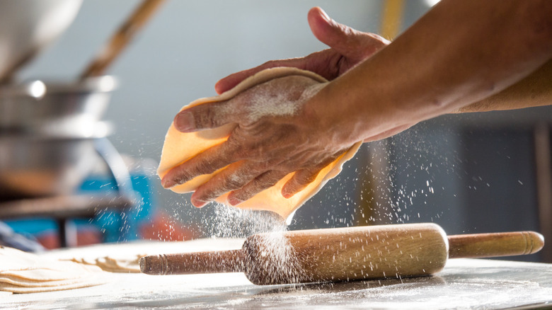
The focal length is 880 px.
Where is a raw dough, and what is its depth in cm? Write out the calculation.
Location: (218, 135)
Edge pixels: (165, 136), (340, 170)
Apparent span = sqrt((340 - 165)**2 + (170 - 136)**2) = 178 px
Actual span ~ 18.8 cm
Distance = focal length * actual span / apparent span = 880 * 18.8 / 178 = 92.9 cm
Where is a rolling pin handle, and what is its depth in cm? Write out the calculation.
Location: (495, 244)
Edge pixels: (449, 247), (543, 241)
Apparent span = sqrt((543 - 449)**2 + (247 - 241)**2) = 94 px
Actual span ~ 10.6 cm
Distance = focal length * actual span / apparent span = 880 * 10.6 / 94 = 99.2 cm
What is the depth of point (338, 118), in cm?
79.1
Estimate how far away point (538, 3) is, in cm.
68.0
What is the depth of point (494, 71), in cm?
71.0
